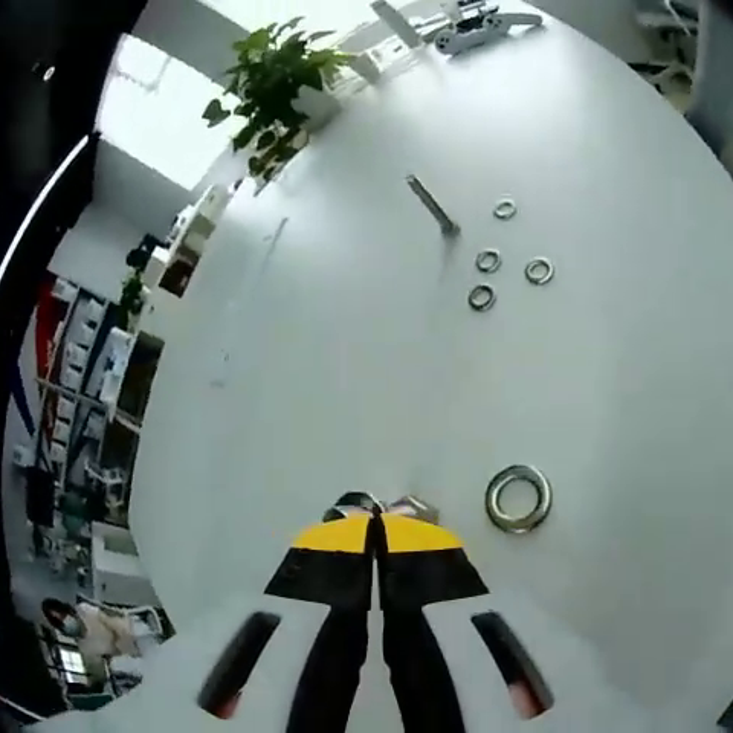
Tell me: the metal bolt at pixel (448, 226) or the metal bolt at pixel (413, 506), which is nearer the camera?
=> Between the metal bolt at pixel (448, 226) and the metal bolt at pixel (413, 506), the one more in the foreground is the metal bolt at pixel (413, 506).
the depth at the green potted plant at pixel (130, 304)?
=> The green potted plant at pixel (130, 304) lies at roughly 252.5 centimetres from the camera.
